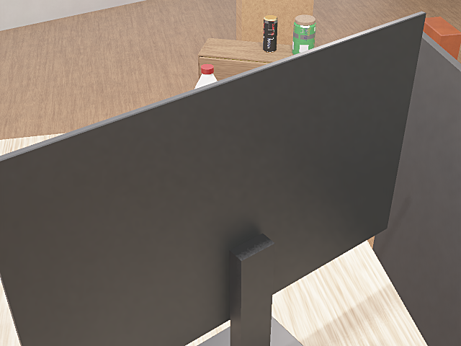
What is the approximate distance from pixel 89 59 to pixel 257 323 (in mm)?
2963

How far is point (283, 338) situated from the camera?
1021 mm

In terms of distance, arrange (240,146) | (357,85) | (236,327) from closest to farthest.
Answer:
(240,146), (357,85), (236,327)

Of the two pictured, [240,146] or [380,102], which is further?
[380,102]

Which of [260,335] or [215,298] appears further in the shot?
[260,335]

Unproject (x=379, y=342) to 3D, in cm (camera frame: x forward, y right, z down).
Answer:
(102.6, 24.6, 27.9)

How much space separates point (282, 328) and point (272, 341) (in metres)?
0.033

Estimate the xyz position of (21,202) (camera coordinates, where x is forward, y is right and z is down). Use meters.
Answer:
(0.574, -0.192, 0.027)

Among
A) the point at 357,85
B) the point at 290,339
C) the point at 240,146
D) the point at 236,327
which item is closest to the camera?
the point at 240,146

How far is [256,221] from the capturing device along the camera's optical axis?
0.807m

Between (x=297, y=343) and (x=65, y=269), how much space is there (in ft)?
1.623

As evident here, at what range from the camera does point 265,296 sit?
853 mm

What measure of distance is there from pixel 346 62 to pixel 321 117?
74 mm

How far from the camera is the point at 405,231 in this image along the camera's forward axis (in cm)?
177.9

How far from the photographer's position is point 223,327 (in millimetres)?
1053

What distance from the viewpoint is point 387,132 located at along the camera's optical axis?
2.949 ft

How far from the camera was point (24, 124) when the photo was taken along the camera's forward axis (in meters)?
2.986

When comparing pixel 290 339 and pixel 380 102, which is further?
pixel 290 339

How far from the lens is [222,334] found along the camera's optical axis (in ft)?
3.373

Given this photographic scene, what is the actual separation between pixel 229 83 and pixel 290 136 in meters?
0.138

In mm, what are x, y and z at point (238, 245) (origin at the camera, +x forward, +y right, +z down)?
(806, 10, 93)

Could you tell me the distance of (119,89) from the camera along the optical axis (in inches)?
128.83

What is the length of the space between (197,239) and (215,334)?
33.5 centimetres
